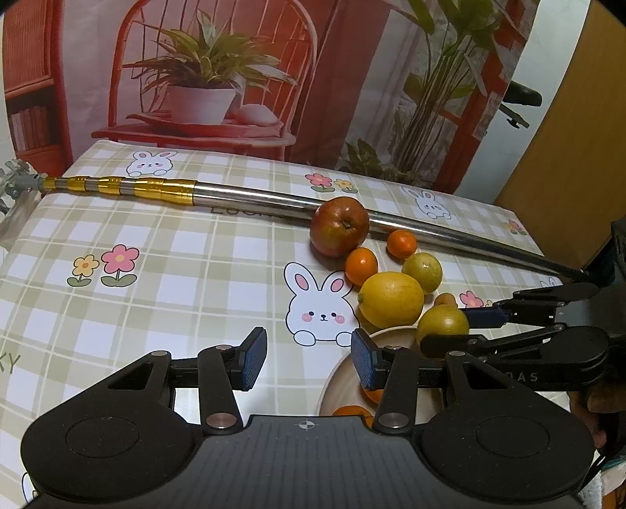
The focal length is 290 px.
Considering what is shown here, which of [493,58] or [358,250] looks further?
[493,58]

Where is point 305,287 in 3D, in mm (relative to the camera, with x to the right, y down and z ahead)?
(-1, 22, 286)

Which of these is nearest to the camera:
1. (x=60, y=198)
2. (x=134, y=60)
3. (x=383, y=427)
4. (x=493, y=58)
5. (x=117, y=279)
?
(x=383, y=427)

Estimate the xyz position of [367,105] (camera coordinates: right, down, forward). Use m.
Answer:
(0.133, -0.351, 0.566)

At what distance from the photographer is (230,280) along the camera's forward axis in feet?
0.885

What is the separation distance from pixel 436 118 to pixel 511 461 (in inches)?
28.95

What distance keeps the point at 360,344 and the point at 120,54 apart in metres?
0.631

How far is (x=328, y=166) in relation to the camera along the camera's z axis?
0.679 meters

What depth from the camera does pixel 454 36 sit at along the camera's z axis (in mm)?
430

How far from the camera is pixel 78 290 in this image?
0.697ft

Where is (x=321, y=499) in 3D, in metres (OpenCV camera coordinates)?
(0.003, 0.040, 0.038)

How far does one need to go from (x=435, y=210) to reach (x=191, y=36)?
0.554 metres

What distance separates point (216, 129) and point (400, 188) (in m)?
0.396

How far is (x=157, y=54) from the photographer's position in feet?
1.285

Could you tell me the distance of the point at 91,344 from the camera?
18.6 cm

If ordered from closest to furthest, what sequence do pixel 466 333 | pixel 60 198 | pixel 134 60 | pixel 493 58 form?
pixel 466 333 < pixel 60 198 < pixel 134 60 < pixel 493 58

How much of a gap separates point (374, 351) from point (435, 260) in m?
0.227

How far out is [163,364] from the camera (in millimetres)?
85

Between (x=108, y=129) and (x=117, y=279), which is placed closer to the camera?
(x=117, y=279)

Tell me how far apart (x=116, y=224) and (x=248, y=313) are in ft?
0.615

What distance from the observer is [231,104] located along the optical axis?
0.519 metres

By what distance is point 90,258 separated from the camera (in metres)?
0.238

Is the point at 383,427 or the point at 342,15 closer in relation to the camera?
the point at 383,427
